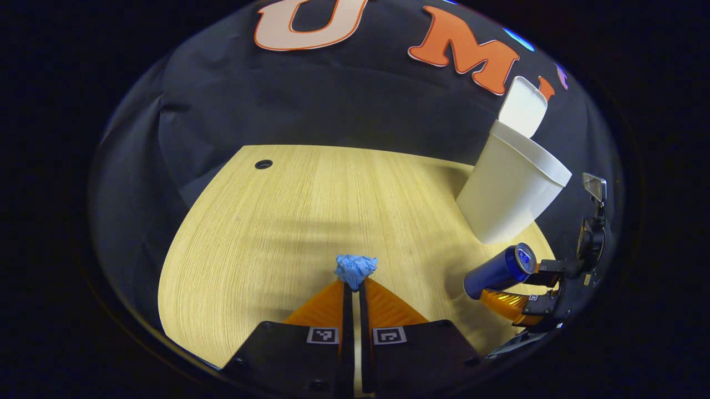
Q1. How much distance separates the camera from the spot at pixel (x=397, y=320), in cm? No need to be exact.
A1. 7cm

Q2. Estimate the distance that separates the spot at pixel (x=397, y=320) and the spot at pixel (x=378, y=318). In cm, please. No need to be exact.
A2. 1cm

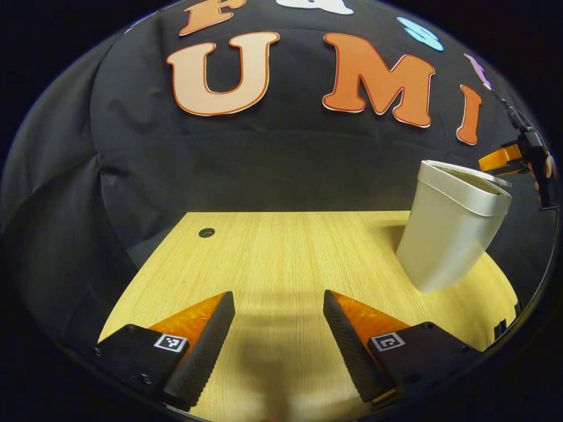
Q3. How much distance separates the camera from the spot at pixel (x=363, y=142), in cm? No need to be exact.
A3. 39cm

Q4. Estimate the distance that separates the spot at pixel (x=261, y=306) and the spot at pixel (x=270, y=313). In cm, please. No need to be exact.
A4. 2cm

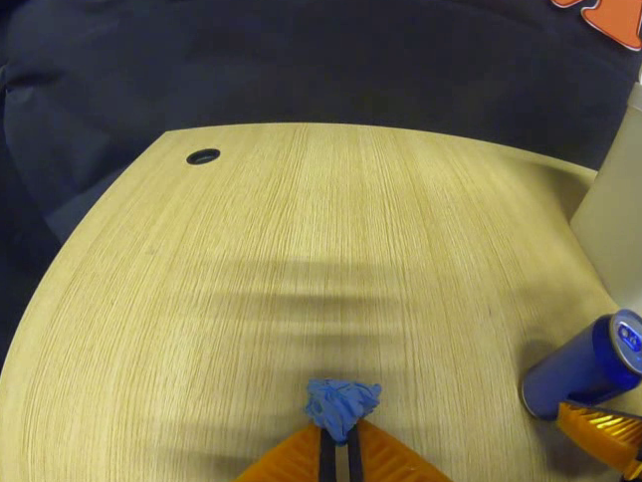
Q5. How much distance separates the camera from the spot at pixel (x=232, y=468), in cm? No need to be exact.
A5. 12cm

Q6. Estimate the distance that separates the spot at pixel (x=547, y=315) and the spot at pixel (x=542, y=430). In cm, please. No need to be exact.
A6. 11cm

